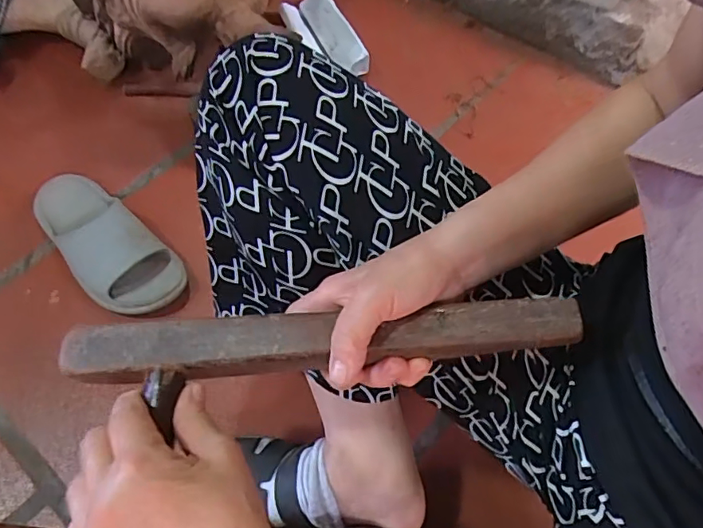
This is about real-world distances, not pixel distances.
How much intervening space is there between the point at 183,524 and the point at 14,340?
487mm

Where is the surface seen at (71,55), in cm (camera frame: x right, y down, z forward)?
(-43.5, -32.4, 83.4)

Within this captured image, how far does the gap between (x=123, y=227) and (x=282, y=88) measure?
0.341 m

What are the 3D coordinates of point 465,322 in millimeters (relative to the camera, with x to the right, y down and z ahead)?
(68, 35, 321)

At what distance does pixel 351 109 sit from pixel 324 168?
52 millimetres

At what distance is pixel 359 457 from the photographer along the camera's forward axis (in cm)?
45.1

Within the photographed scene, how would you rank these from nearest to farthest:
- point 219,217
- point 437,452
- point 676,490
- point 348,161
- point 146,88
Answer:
point 676,490 → point 348,161 → point 219,217 → point 437,452 → point 146,88

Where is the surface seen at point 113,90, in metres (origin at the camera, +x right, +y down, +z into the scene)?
(-0.354, -0.258, 0.800)

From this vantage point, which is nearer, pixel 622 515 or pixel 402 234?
pixel 622 515

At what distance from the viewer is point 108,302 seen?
0.629 meters

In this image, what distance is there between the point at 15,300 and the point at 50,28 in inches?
17.86

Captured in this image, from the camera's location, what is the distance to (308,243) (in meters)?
0.402

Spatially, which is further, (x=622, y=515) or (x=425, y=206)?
(x=425, y=206)

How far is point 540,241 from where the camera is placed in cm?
35.6

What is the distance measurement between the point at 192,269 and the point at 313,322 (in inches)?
15.21

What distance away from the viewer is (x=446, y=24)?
96.6 cm

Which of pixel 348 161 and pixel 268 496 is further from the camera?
pixel 268 496

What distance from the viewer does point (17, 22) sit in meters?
0.819

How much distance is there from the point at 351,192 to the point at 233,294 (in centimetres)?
16.5

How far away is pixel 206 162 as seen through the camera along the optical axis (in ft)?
1.425

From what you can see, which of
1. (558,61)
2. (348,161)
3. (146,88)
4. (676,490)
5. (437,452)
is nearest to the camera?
(676,490)

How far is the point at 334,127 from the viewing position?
378 millimetres

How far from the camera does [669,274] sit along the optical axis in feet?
0.666
